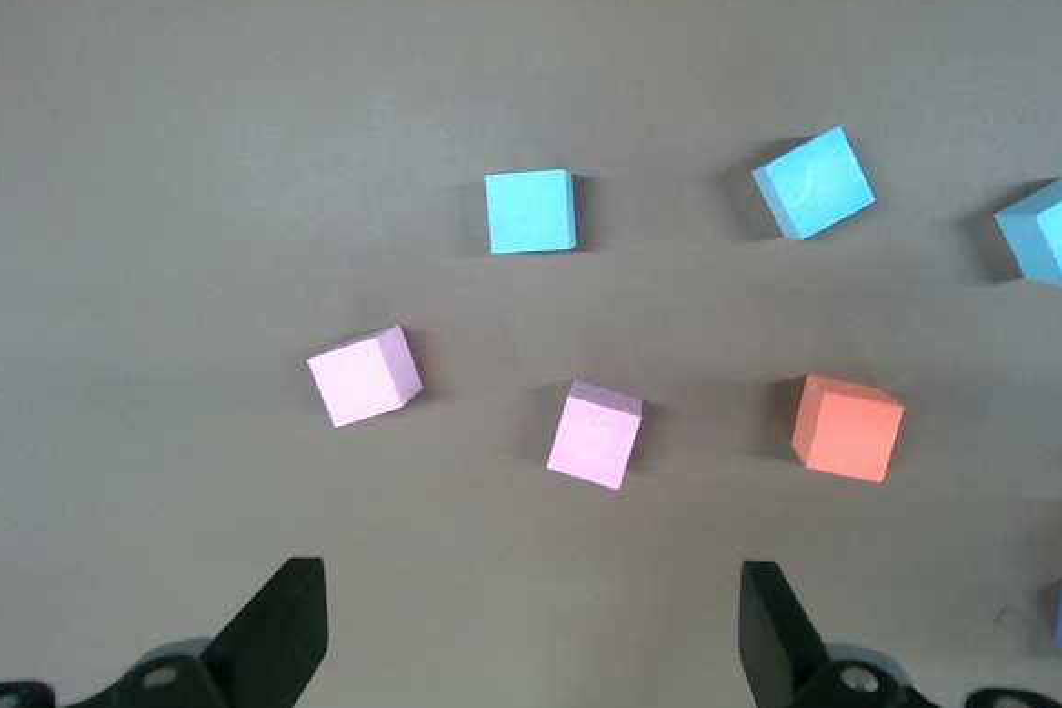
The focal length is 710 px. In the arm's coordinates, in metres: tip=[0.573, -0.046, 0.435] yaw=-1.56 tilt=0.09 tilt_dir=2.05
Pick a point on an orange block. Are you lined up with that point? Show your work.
Orange block: pixel (848, 419)
Spot straight below the gripper: (608, 340)
Error right in the image ~ 0.183 m
Error up in the image ~ -0.054 m
Image right, in the arm's axes = (cos(yaw), sin(yaw)) = (cos(-1.56), sin(-1.56)) = (0.011, -1.000)
Image up, in the arm's axes = (-sin(yaw), cos(yaw)) = (1.000, 0.011)
Move = error right * image right + error up * image up = 0.183 * (0.011, -1.000) + (-0.054) * (1.000, 0.011) = (-0.052, -0.184) m
Target = tip + move = (0.573, -0.046) + (-0.052, -0.184) = (0.521, -0.230) m
Distance to move = sqrt((-0.052)**2 + (-0.184)**2) = 0.191 m
Lined up (within 0.02 m)? 0.191 >= 0.02, so no
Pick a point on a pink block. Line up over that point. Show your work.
Pink block: pixel (366, 377)
Spot straight below the gripper: (608, 340)
Error right in the image ~ -0.191 m
Error up in the image ~ -0.020 m
Image right, in the arm's axes = (cos(yaw), sin(yaw)) = (cos(-1.56), sin(-1.56)) = (0.011, -1.000)
Image up, in the arm's axes = (-sin(yaw), cos(yaw)) = (1.000, 0.011)
Move = error right * image right + error up * image up = -0.191 * (0.011, -1.000) + (-0.020) * (1.000, 0.011) = (-0.022, 0.191) m
Target = tip + move = (0.573, -0.046) + (-0.022, 0.191) = (0.551, 0.145) m
Distance to move = sqrt((-0.022)**2 + 0.191**2) = 0.192 m
Lined up before moving (within 0.02 m)? 0.192 >= 0.02, so no
